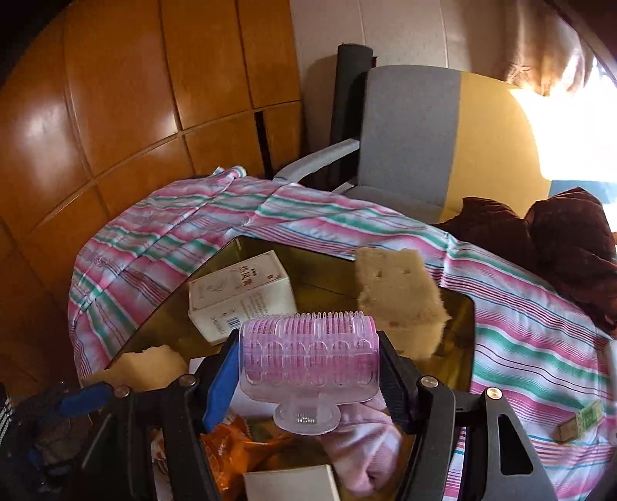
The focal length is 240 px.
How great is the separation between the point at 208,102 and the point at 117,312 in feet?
2.918

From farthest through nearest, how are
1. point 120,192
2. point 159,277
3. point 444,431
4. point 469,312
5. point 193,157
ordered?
1. point 193,157
2. point 120,192
3. point 159,277
4. point 469,312
5. point 444,431

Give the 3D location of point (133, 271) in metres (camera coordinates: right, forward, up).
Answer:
(-0.317, 0.349, -0.001)

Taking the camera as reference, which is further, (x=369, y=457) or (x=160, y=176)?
(x=160, y=176)

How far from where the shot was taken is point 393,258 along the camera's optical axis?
179mm

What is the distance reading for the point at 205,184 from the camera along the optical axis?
1.911 ft

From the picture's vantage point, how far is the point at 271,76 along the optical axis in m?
0.890

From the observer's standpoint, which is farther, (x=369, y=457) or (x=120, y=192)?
(x=120, y=192)

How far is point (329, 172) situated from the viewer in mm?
1051

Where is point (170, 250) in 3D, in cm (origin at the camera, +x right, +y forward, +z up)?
(-24.7, 37.8, 3.7)

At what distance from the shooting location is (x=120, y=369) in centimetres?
12.3

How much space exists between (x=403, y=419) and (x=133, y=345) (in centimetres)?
23.4

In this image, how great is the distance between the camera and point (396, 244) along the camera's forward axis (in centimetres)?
30.0

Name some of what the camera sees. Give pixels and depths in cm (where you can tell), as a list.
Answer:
- clear pink spiky roller (308, 358)
- pink cloth (366, 451): 10.4 cm
- gold tray (216, 265)
- small green box (582, 417)
- orange snack bag (239, 447): 10.7 cm
- brown garment (540, 235)

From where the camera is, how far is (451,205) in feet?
2.358

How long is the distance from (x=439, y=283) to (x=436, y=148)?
2.186ft

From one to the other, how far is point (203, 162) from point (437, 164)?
913 millimetres

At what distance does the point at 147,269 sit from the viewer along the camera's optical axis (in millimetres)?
336
